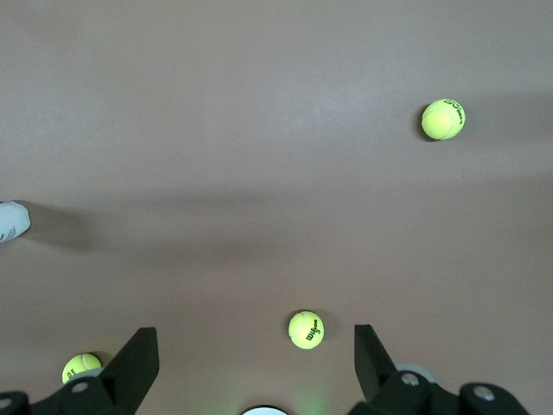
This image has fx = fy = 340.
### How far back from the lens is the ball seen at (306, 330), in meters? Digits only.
0.620

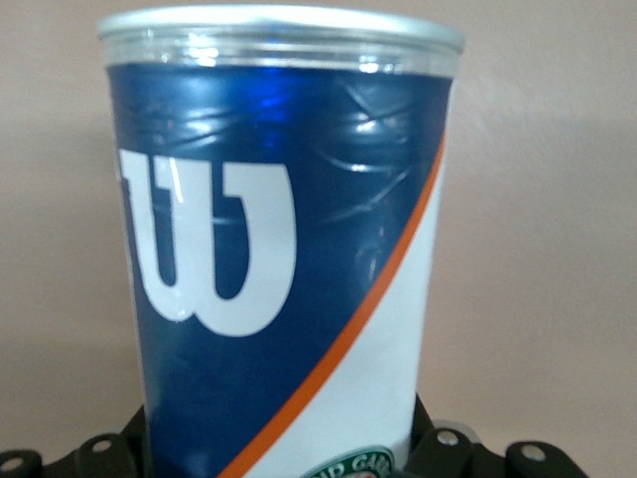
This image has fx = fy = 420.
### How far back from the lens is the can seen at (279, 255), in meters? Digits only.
0.077

